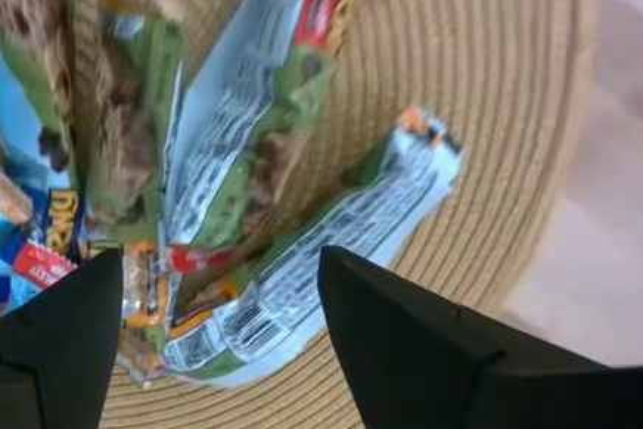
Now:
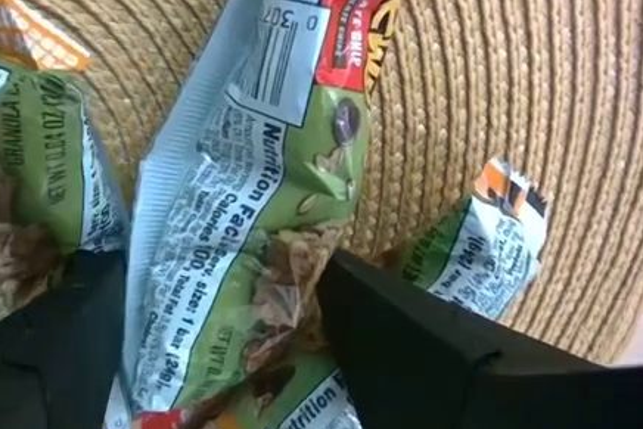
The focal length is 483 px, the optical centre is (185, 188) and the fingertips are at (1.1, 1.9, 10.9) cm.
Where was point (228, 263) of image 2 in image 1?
[235, 155]
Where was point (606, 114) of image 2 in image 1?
[510, 90]
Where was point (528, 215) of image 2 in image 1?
[443, 152]
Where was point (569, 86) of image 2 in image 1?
[484, 67]
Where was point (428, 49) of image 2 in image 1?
[381, 33]
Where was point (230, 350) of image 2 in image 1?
[233, 213]
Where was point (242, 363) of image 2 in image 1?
[240, 225]
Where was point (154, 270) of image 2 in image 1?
[188, 160]
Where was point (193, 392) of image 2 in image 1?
[206, 237]
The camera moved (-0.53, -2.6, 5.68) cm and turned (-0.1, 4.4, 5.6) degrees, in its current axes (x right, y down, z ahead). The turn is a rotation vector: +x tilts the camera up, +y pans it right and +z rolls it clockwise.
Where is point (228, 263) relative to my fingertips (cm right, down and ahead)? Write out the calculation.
Match in image 1: (235, 155)
Lens distortion: small
Corrected for the turn = (235, 155) rotated by (0.1, -4.4, -5.6) degrees = (194, 151)
Disparity in y = 151 − 263 = -112 px
Pixels from centre = 151 − 188 = -37 px
Depth = (focal length × move down − pixels from centre × move ahead) ÷ disparity = (483 × (-2.6) − (-37) × 5.68) ÷ (-112) = (-1255.8 − (-210.16)) ÷ (-112) = -1045.64 ÷ (-112) = 9.3 cm
Right of the camera = (x − centre x) × depth ÷ focal length = (228 − 185) × 9.3 ÷ 483 = 0.8 cm
Down from the camera = (y − centre y) × depth ÷ focal length = (263 − 188) × 9.3 ÷ 483 = 1.4 cm
Offset = (right, down, depth) − fingertips = (0.8, 1.4, 9.3) − (1.1, 1.9, 10.9) = (-0.3, -0.5, -1.6) cm
Is that point where the fingertips would close? yes
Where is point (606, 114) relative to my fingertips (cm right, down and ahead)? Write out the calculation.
Match in image 1: (510, 90)
Lens distortion: small
Corrected for the turn = (510, 90) rotated by (0.1, -4.4, -5.6) degrees = (448, 66)
Disparity in x = 448 − 606 = -158 px
Pixels from centre = 448 − 185 = 263 px
Depth = (focal length × move right − pixels from centre × move ahead) ÷ disparity = (483 × (-0.53) − 263 × 5.68) ÷ (-158) = (-255.99 − 1493.84) ÷ (-158) = -1749.83 ÷ (-158) = 11.1 cm
Right of the camera = (x − centre x) × depth ÷ focal length = (606 − 185) × 11.1 ÷ 483 = 9.7 cm
Down from the camera = (y − centre y) × depth ÷ focal length = (114 − 188) × 11.1 ÷ 483 = -1.7 cm
Offset = (right, down, depth) − fingertips = (9.7, -1.7, 11.1) − (1.1, 1.9, 10.9) = (8.6, -3.6, 0.2) cm
Is that point where the fingertips would close? no
